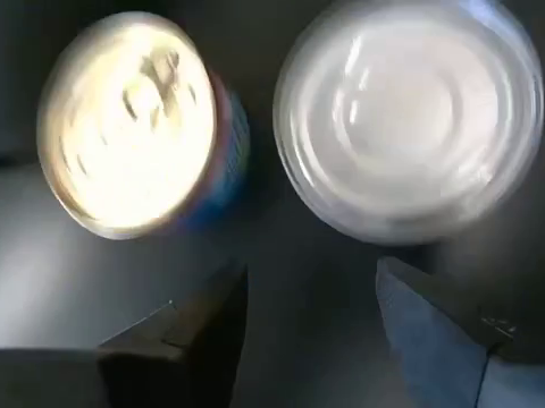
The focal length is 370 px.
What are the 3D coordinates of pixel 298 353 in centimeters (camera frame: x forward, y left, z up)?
(16.5, -1.2, -6.7)

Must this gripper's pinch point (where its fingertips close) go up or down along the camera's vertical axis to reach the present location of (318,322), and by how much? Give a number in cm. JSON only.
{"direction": "down", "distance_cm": 3.3}

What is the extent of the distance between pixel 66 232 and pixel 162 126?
0.117m

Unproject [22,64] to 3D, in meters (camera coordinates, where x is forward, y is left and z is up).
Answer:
(0.237, 0.160, 0.090)

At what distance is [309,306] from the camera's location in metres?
0.164

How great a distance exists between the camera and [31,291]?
22.4cm

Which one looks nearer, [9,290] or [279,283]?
[279,283]

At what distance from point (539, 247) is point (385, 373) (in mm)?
78

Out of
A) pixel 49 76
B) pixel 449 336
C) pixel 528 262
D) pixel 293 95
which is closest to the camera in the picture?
pixel 449 336

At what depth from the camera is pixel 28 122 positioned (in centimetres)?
23.3

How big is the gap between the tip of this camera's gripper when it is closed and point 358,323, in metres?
0.062

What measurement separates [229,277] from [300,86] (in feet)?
0.353

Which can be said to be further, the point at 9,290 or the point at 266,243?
the point at 9,290

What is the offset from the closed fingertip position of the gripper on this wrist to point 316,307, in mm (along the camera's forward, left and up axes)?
(54, -7, -26)

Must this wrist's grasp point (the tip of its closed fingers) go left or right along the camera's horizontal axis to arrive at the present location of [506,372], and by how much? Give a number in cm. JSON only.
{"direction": "right", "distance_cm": 2.2}

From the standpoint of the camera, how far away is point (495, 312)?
13.9 cm

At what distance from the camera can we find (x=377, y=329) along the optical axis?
6.04 inches

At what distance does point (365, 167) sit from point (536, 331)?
0.294 feet

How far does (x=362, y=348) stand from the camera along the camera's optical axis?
15.5 cm

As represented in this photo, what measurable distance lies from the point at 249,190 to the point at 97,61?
8.6 cm

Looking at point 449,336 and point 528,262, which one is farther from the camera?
point 528,262

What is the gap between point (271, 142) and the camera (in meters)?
0.174

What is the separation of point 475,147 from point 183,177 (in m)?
0.113

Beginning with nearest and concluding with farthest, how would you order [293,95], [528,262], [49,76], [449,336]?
[449,336]
[528,262]
[293,95]
[49,76]

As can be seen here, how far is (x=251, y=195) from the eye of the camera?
17.7 cm

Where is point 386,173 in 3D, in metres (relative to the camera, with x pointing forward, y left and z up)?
(0.152, -0.048, 0.013)

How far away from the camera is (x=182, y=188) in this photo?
0.139m
